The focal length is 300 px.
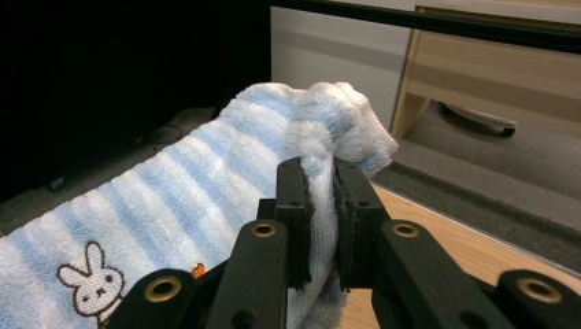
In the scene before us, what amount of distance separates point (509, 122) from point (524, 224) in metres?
0.605

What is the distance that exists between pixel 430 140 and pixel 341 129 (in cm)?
161.9

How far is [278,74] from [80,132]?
983 millimetres

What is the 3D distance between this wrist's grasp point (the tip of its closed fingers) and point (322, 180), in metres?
0.017

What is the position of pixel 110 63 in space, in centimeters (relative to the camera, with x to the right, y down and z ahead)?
(-71.9, -40.8, 118.6)

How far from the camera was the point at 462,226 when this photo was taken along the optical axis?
1.306 feet

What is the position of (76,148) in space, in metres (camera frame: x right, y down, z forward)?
(-0.911, -0.071, 1.260)

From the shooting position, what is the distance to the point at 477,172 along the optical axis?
136.3 centimetres

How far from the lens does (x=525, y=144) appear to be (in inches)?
59.55

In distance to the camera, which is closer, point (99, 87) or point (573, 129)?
point (573, 129)

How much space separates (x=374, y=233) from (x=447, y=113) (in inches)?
77.14

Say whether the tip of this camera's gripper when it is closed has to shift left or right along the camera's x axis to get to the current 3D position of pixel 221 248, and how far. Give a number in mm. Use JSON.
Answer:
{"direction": "left", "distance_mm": 33}

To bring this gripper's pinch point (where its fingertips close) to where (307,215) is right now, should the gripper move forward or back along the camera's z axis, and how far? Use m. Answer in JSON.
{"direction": "back", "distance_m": 0.030}

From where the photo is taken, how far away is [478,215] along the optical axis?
119.4 cm

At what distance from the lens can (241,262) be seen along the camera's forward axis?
6.0cm

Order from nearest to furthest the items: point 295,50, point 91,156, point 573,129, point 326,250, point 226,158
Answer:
1. point 326,250
2. point 226,158
3. point 573,129
4. point 91,156
5. point 295,50

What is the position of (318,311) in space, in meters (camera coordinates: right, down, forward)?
(0.009, 0.046, 0.093)

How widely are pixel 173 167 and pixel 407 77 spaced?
1326mm

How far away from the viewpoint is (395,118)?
4.591 ft

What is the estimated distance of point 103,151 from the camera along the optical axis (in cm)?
136.3

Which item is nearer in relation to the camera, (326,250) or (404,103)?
(326,250)

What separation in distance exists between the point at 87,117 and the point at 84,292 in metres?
1.389

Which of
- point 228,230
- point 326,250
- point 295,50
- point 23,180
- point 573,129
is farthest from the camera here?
point 295,50

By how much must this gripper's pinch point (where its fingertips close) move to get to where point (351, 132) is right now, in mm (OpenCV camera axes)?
(15, -21, 4)

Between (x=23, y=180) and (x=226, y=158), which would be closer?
(x=226, y=158)

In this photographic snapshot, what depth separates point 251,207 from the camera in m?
0.113

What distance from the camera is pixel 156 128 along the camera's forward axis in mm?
1518
